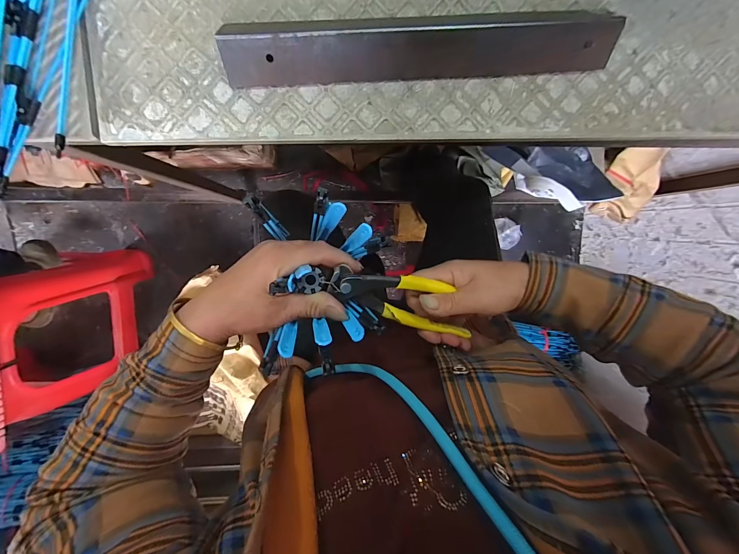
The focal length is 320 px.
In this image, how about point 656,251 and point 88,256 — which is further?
point 88,256

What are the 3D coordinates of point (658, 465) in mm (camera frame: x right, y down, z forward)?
(184, 120, 200)

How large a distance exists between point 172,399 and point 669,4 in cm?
53.2

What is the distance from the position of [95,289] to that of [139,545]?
86.5 centimetres

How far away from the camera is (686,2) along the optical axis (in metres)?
0.271

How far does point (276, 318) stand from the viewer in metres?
0.245

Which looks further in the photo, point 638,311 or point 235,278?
point 638,311

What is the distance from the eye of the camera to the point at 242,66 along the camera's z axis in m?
0.252

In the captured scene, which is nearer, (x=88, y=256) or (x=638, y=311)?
(x=638, y=311)

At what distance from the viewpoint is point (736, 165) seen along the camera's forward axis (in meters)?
0.607

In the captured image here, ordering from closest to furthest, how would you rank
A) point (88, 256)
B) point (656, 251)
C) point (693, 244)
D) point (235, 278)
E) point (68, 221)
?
point (235, 278) → point (693, 244) → point (656, 251) → point (88, 256) → point (68, 221)

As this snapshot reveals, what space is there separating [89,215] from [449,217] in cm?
111.8

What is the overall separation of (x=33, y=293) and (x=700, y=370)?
3.627 feet

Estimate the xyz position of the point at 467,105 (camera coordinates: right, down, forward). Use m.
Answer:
(0.085, -0.149, 0.274)

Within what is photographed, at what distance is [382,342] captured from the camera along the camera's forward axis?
0.343 meters

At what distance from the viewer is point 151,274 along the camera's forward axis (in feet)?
3.360

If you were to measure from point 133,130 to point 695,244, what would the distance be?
1.033 metres

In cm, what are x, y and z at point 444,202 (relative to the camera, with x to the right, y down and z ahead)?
(15.2, -15.2, 64.0)

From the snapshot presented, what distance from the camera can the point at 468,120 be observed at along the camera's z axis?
276 millimetres

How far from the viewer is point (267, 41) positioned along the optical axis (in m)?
0.239

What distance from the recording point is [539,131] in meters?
0.279

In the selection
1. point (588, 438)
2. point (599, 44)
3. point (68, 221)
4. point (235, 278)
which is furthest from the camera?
point (68, 221)

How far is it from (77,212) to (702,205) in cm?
169.7
